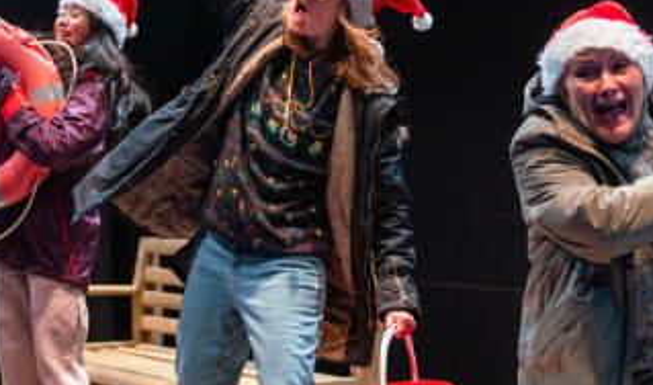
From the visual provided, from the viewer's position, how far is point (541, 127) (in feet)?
7.98

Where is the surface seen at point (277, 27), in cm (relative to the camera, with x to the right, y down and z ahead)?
(-11, -37, 306)

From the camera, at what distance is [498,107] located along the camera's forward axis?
483cm

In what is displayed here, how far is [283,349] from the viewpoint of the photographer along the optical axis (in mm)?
2866

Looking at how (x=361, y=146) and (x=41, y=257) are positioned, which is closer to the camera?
(x=361, y=146)

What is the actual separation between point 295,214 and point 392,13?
251 centimetres

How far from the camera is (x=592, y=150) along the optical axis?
2.40 meters

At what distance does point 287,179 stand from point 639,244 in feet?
3.06

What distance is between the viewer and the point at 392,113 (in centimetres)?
298

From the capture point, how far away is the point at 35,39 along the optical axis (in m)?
3.86

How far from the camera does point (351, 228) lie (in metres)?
2.93

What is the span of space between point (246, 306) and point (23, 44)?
1.26 m

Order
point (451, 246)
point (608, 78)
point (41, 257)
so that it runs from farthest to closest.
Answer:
1. point (451, 246)
2. point (41, 257)
3. point (608, 78)

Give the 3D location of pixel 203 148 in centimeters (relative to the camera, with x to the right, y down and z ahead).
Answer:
(-28, -10, 314)

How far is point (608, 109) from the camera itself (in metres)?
2.46

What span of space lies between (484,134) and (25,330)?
6.14 feet

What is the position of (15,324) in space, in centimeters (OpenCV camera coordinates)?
(-87, 37, 377)

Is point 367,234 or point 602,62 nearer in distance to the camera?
point 602,62

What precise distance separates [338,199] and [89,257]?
106 centimetres

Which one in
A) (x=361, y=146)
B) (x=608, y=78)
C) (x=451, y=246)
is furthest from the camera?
(x=451, y=246)

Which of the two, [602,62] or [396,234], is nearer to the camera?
[602,62]

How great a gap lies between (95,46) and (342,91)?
1088 mm

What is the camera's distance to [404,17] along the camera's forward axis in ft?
17.3
